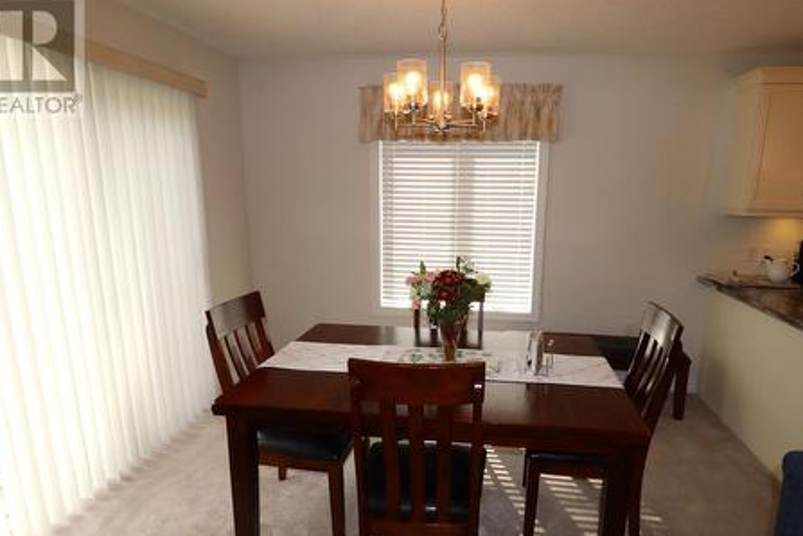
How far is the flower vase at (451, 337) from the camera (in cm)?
205.3
